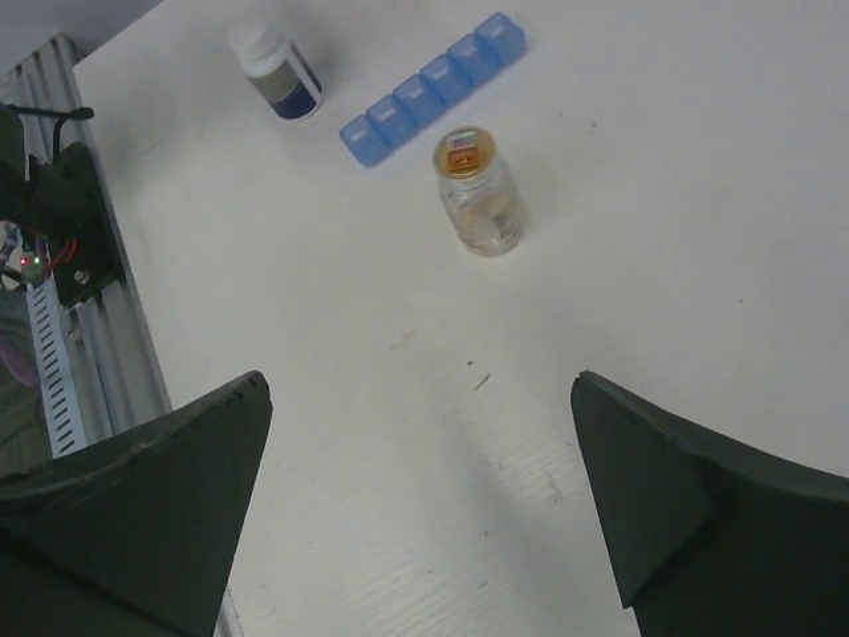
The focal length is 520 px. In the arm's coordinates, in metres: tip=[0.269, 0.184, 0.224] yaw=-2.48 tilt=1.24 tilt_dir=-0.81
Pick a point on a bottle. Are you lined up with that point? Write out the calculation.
Bottle: pixel (272, 63)
Spot straight below the gripper: (514, 451)
Gap right in the image ≈ -0.174 m
Gap up in the image ≈ 0.313 m
Image right, in the arm's axes = (cos(yaw), sin(yaw)) = (cos(-2.48), sin(-2.48)) = (-0.789, -0.614)
Image up, in the arm's axes = (-sin(yaw), cos(yaw)) = (0.614, -0.789)
Move = gap right × image right + gap up × image up = -0.174 × (-0.789, -0.614) + 0.313 × (0.614, -0.789) = (0.329, -0.140) m
Goal = tip + move = (0.269, 0.184) + (0.329, -0.140) = (0.598, 0.044) m
Distance to move = √(0.329² + (-0.140)²) = 0.358 m
Lined up (within 0.02 m)? 0.358 ≥ 0.02, so no
